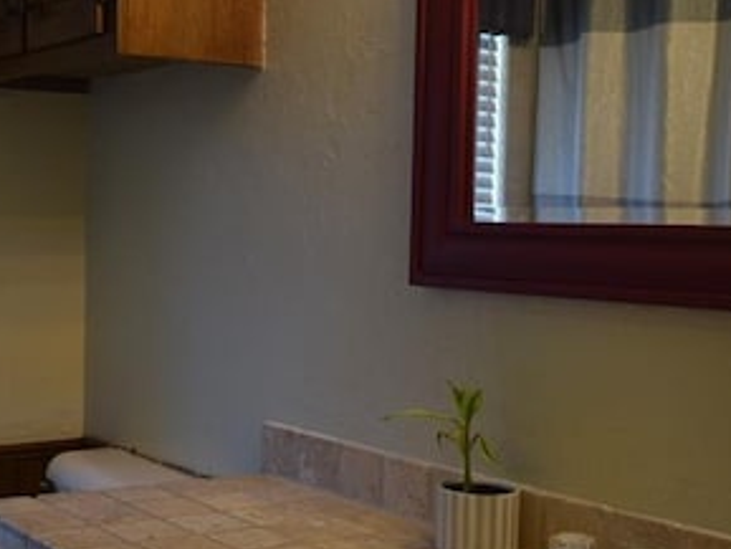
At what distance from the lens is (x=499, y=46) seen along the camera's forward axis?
1711 millimetres

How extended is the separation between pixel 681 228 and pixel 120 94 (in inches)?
57.2

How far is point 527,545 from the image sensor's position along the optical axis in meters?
1.67

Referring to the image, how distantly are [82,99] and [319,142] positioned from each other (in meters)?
0.90

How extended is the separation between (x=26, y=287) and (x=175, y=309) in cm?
45

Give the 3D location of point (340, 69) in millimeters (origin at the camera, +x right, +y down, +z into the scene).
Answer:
(-41, -328, 1971)

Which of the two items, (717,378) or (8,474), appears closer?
(717,378)

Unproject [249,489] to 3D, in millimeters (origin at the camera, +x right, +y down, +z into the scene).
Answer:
(-186, 342, 1956)

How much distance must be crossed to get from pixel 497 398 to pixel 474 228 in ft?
0.77

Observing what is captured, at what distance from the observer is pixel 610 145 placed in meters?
1.57

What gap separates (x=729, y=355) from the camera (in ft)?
4.76

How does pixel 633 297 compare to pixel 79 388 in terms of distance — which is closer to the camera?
pixel 633 297

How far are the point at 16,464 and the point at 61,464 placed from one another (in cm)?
25

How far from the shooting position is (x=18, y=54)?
7.56 ft

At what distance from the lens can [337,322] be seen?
2.00 meters

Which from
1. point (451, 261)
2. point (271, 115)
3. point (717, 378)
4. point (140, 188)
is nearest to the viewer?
point (717, 378)

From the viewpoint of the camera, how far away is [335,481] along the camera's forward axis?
1.97 meters

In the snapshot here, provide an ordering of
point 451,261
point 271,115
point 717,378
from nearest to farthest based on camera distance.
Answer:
1. point 717,378
2. point 451,261
3. point 271,115

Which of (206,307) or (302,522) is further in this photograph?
(206,307)

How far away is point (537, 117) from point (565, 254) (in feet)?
0.63

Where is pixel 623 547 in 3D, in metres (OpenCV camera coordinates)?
(0.31, 0.33, 1.56)

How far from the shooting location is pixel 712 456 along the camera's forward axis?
1.47 m

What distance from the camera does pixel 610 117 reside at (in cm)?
158
